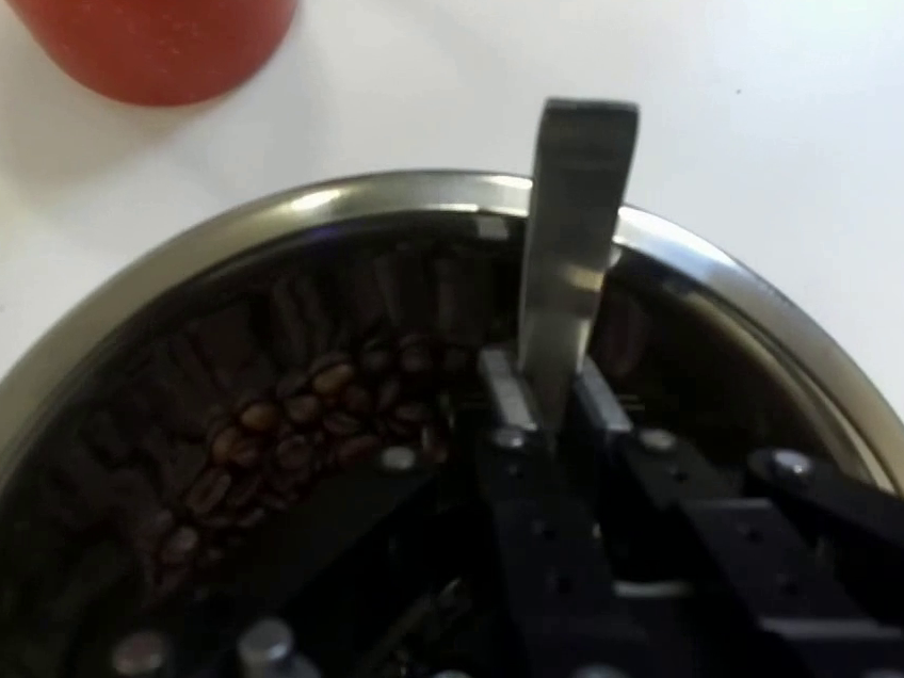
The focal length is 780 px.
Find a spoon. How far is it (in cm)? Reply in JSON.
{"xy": [577, 210], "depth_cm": 13.6}
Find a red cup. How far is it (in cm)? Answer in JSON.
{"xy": [165, 36], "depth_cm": 18.6}
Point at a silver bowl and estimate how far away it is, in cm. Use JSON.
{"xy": [389, 190], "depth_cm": 17.5}
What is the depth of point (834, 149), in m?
0.238
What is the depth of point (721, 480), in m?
0.120
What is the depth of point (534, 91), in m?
0.238
